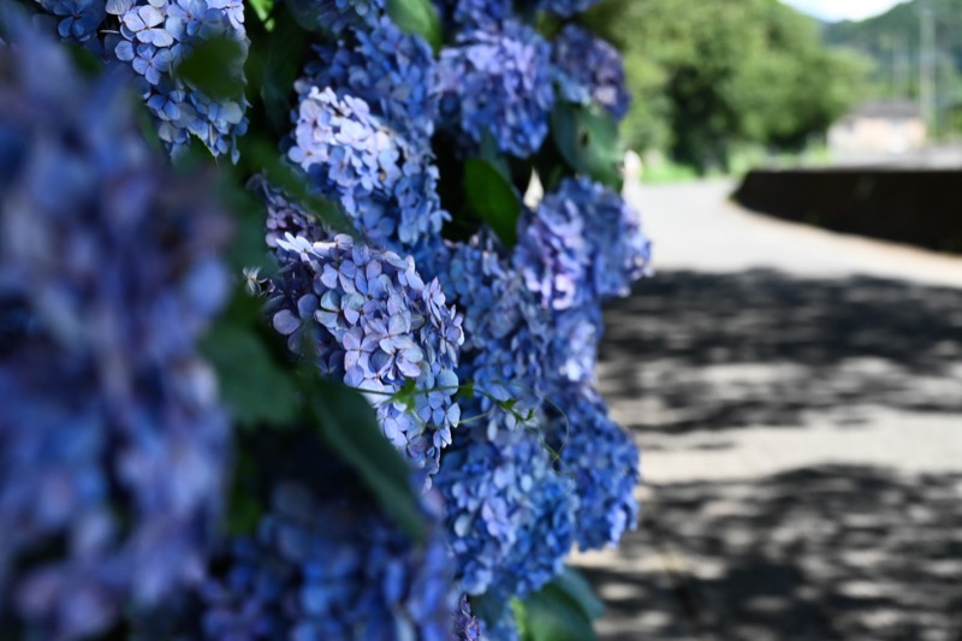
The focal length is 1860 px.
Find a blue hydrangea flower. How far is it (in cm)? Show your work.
Position in the image: (332, 574)
Edges: (209, 581), (452, 571)
Size in pixels = sqrt((452 - 209)^2 + (581 - 571)^2) = 243 px
Real size: about 15.2 cm
Distance = focal length * real size / size in pixels = 1860 * 15.2 / 243 = 116.3 cm
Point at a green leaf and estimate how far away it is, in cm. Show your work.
Position in the image: (364, 449)
Edges: (310, 366), (425, 535)
Size in pixels = sqrt((425 - 310)^2 + (535 - 366)^2) = 204 px
Real size: about 12.8 cm
Distance = focal length * real size / size in pixels = 1860 * 12.8 / 204 = 116.7 cm
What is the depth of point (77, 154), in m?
0.98
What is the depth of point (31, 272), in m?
0.96
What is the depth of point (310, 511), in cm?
115.3
